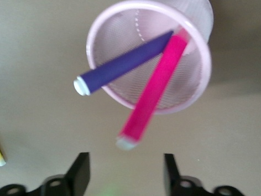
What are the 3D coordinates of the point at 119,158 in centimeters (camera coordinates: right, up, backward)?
(-2.1, -11.4, -41.3)

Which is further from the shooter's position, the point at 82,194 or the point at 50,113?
the point at 50,113

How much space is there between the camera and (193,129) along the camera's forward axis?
0.992 ft

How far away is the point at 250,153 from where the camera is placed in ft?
0.96

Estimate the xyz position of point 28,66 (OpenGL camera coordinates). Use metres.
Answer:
(-0.162, 0.051, -0.344)

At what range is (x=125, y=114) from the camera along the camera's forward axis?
1.090 feet

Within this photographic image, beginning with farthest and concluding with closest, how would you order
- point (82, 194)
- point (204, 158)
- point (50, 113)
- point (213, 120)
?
point (50, 113), point (204, 158), point (213, 120), point (82, 194)

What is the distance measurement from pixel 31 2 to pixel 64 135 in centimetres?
25.2

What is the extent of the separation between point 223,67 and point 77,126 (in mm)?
273

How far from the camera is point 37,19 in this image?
280 millimetres

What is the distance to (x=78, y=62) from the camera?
301mm

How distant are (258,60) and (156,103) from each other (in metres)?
0.14

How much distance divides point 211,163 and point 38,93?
0.31 m

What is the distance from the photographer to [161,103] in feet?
0.54

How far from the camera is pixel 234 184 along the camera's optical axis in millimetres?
343

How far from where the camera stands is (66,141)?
0.44 meters

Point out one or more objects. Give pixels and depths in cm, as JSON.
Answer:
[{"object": "purple pen", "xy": [125, 63], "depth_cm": 14.1}, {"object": "pink holder", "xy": [124, 29], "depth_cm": 16.8}, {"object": "magenta pen", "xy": [154, 88], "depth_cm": 14.0}]

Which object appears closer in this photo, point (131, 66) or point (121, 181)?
point (131, 66)
